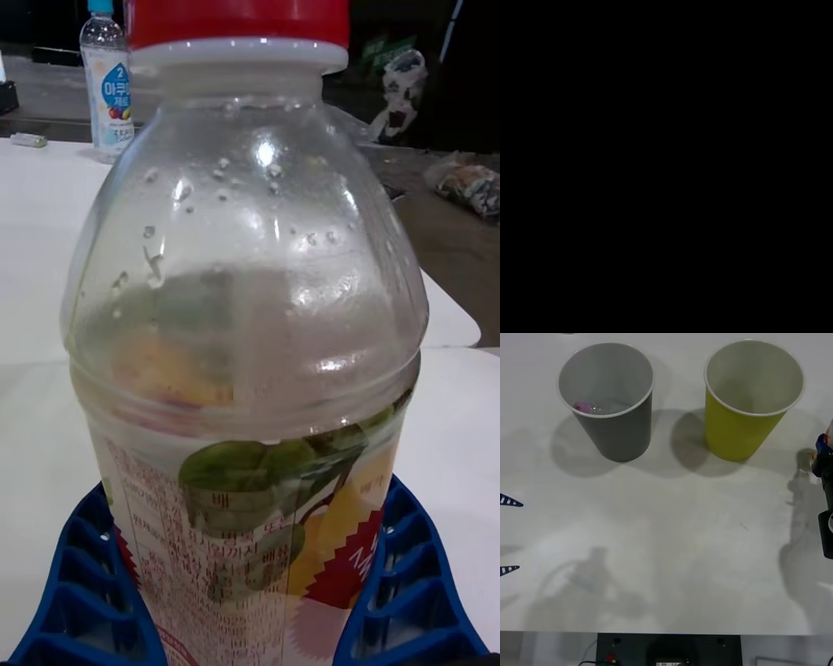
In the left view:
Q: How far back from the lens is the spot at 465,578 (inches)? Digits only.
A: 7.4
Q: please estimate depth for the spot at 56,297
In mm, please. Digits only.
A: 335
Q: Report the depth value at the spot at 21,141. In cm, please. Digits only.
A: 65.3
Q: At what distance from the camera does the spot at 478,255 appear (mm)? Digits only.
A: 2358
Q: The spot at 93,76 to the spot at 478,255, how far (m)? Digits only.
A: 2.392
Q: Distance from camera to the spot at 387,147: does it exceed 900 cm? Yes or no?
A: No.
